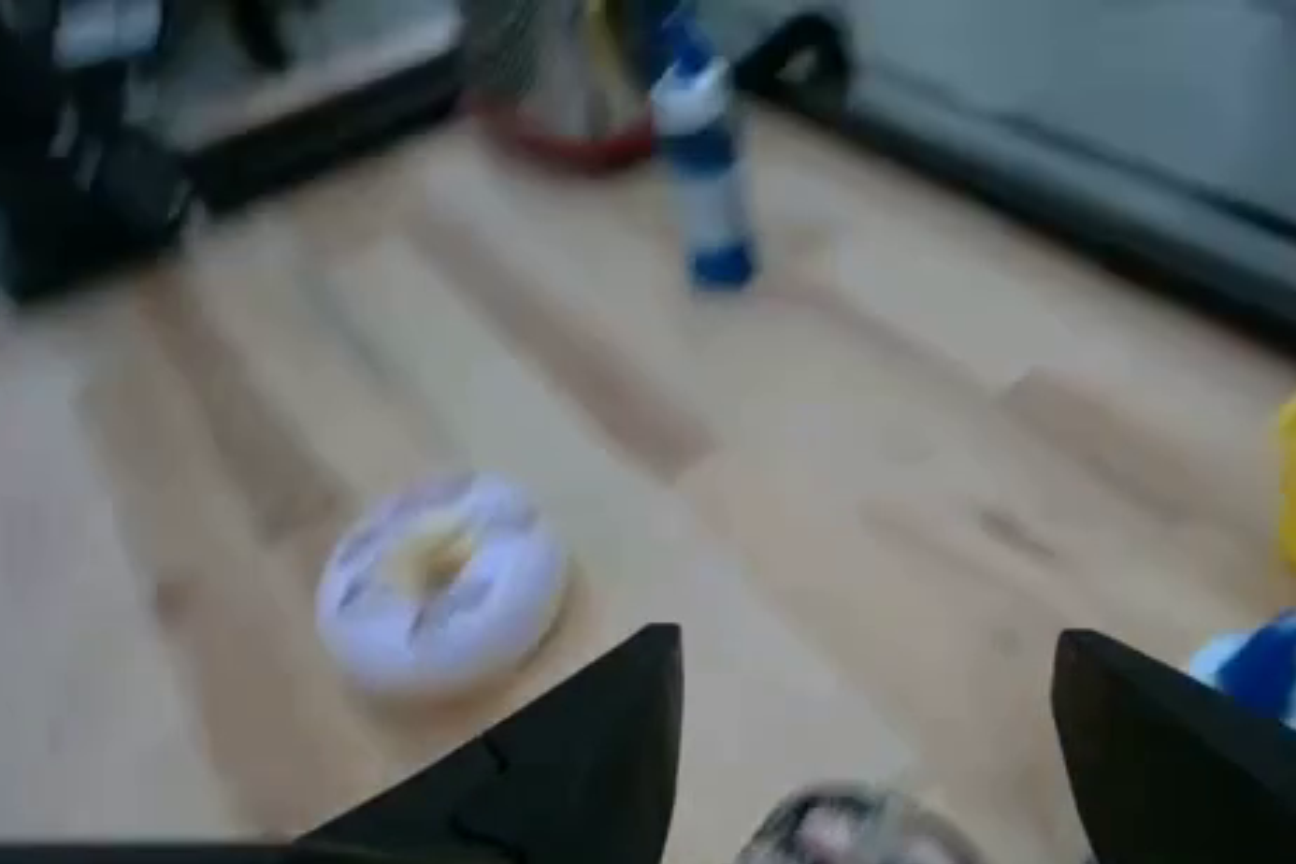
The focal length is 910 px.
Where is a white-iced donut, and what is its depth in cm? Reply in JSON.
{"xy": [444, 570], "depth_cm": 30.1}
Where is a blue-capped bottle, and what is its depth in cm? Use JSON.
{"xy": [688, 96], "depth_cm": 37.4}
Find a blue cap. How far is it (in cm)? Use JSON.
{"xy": [1263, 674], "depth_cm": 16.1}
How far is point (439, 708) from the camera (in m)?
0.300
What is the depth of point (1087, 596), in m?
0.303
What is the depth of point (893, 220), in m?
0.465
